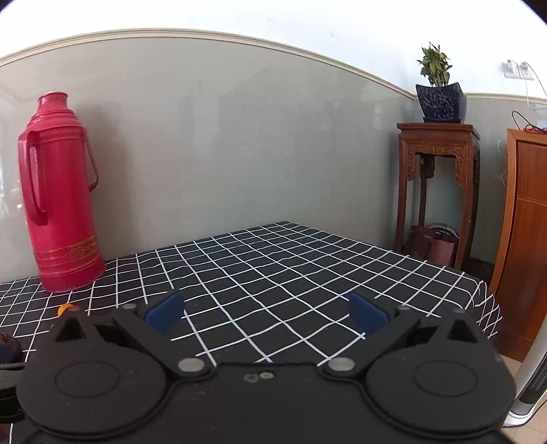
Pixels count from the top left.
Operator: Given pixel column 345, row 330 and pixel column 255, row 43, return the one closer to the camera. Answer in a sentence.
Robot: Between pixel column 255, row 43 and pixel column 345, row 330, the nearer to the camera turns out to be pixel column 345, row 330.
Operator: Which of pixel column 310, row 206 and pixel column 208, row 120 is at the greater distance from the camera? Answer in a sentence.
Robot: Comparing pixel column 208, row 120 and pixel column 310, row 206, the more distant object is pixel column 310, row 206.
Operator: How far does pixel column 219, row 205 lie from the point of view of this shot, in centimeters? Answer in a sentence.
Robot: The distance between the lens and pixel column 219, row 205 is 62.1cm.
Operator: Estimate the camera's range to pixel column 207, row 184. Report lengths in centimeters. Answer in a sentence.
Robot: In this image, the depth of pixel column 207, row 184 is roughly 59.5cm.
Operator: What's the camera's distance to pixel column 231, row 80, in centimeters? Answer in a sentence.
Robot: The camera is separated from pixel column 231, row 80 by 56.9cm.
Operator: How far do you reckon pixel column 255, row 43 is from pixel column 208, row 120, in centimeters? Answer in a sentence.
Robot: The segment joining pixel column 255, row 43 and pixel column 208, row 120 has a length of 28.9cm.
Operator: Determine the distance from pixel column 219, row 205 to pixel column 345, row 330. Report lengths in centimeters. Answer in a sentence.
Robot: As the crow flies, pixel column 219, row 205 to pixel column 345, row 330 is 45.8cm.
